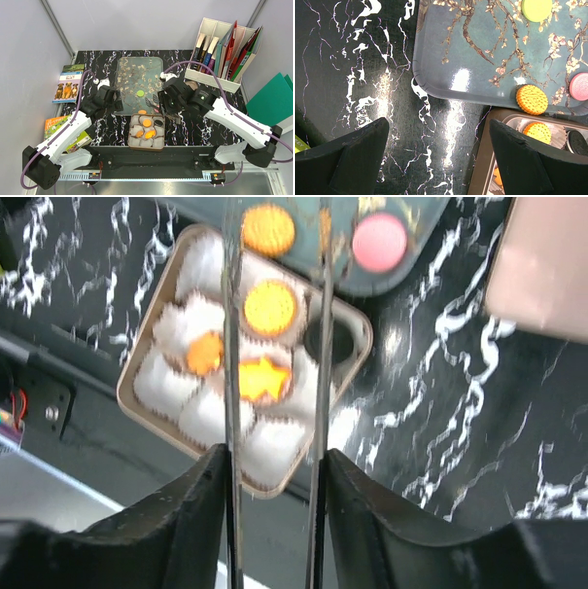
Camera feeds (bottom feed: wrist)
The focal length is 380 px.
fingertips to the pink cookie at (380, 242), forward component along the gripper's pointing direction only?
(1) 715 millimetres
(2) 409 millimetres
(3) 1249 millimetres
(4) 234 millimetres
(4)
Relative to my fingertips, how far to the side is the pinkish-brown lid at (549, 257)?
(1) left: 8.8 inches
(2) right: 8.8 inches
(2)
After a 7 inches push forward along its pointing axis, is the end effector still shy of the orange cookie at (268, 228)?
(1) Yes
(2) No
(1)
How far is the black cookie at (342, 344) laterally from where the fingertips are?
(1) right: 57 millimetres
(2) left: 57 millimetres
(1)
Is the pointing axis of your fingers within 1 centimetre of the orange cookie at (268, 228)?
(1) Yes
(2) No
(2)
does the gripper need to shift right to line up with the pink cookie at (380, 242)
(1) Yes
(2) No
(1)
